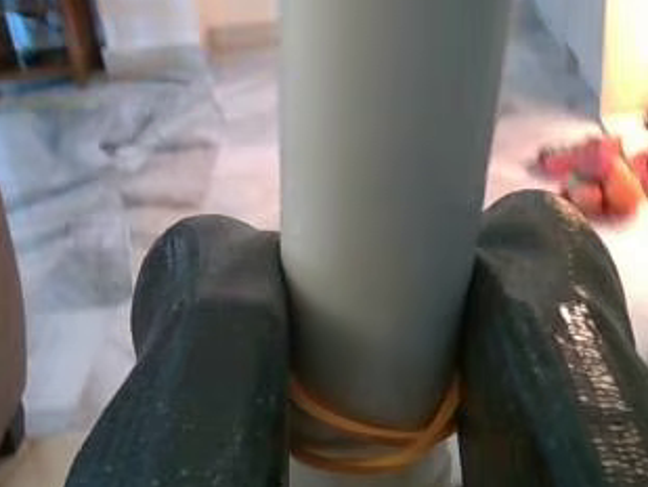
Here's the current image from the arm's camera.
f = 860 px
Could you tell me how far apart the surface at x=342, y=57 and the surface at x=292, y=34 really are (millimeters)? Format: JSON
Answer: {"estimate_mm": 5}
Could you tell me how far apart the surface at x=294, y=229 and the surface at x=565, y=238 really are (millimeters)? Format: JSON
Answer: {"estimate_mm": 30}
Could you tell me how far apart the surface at x=300, y=122 and the surface at x=353, y=454 really are (millimeters)? Format: JSON
Answer: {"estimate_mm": 37}
Is the camera more than 50 mm away from the surface at x=305, y=324? Format: JSON
Answer: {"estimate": true}
What depth would a depth sensor at the camera report for the surface at x=565, y=238 (millimeters)? Format: JSON
Answer: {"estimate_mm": 91}
How far does the camera sit from the surface at x=342, y=57 (millimeters)? Format: JSON
Answer: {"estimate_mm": 69}
Depth reading at the surface at x=353, y=454 (millimeters)? Format: JSON
Answer: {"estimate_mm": 92}
